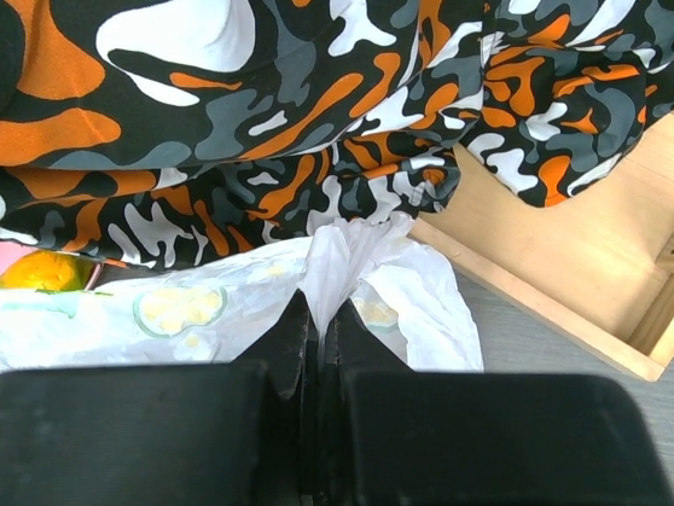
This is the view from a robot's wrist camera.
The surface at (187, 4) lies at roughly 11.3 cm from the camera.
The surface at (585, 395) lies at roughly 3.4 cm from the camera.
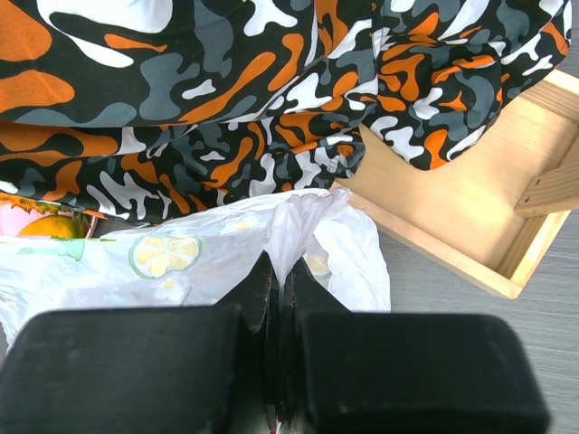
The surface at (300, 59) lies at roughly 21.2 cm from the camera.
The surface at (170, 94) lies at roughly 16.5 cm from the camera.
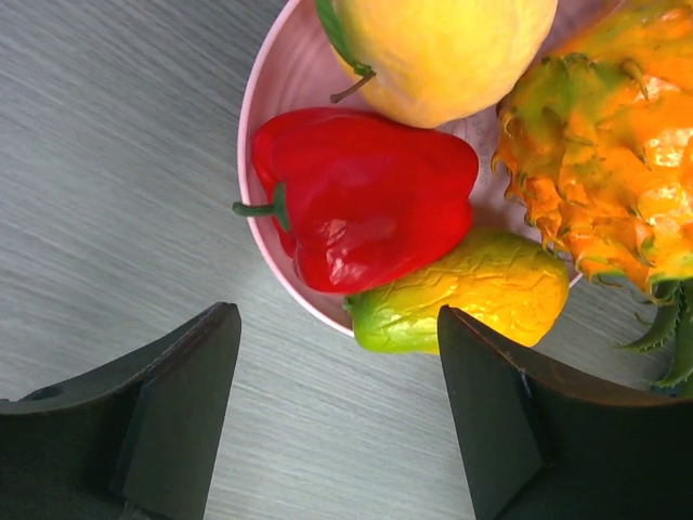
The surface at (365, 488) lies at roughly 31.2 cm from the camera.
The surface at (324, 150) lies at roughly 14.5 cm from the camera.
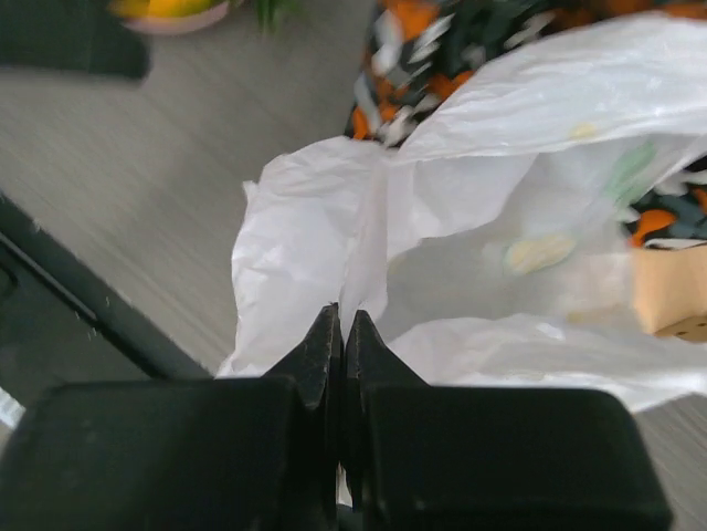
The surface at (412, 357) lies at roughly 18.9 cm from the camera.
The surface at (610, 384) lies at roughly 19.8 cm from the camera.
